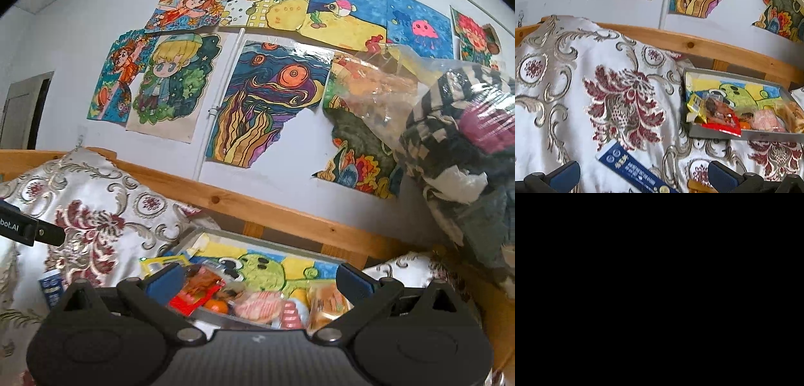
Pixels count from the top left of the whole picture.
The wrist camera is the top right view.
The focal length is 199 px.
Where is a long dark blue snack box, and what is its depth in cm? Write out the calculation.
Position in the image: (642, 179)
Edges: (636, 188), (650, 170)
Size in the image = sqrt((650 - 636)**2 + (188 - 170)**2) = 23 px
Actual size ~ 3.5 cm
Depth = focal length * actual size / size in the image = 199 * 3.5 / 23 = 30.3 cm
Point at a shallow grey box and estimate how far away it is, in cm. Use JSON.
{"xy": [774, 136], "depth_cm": 36.1}
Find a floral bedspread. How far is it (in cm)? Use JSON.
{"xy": [541, 102], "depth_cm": 29.0}
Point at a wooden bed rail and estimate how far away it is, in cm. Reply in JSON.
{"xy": [694, 43], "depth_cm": 54.3}
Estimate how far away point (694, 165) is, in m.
0.333
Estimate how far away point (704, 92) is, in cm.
51.2
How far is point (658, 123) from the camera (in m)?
0.359
